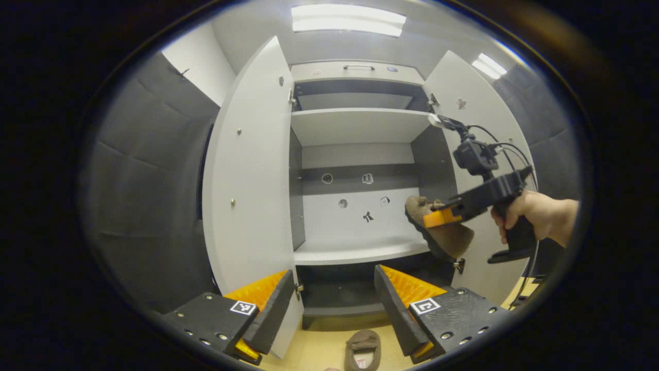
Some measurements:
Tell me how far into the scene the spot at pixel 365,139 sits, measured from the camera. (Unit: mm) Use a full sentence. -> The camera sees the spot at pixel 365,139 at a depth of 678 mm.
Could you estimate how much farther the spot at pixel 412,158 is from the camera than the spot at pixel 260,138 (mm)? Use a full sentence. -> Depth-wise, the spot at pixel 412,158 exceeds the spot at pixel 260,138 by 440 mm.
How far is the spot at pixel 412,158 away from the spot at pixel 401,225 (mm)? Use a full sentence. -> The Euclidean distance from the spot at pixel 412,158 to the spot at pixel 401,225 measures 356 mm.
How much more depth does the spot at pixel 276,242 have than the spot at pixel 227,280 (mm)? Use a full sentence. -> The spot at pixel 276,242 sits deeper in the scene than the spot at pixel 227,280, by 164 mm.
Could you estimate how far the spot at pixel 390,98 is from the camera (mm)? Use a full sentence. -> The depth at the spot at pixel 390,98 is 594 mm.
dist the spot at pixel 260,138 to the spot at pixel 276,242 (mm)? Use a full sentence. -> Measured in 3D, the distance from the spot at pixel 260,138 to the spot at pixel 276,242 is 216 mm.
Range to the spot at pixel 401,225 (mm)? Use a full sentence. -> The estimated depth of the spot at pixel 401,225 from the camera is 659 mm.
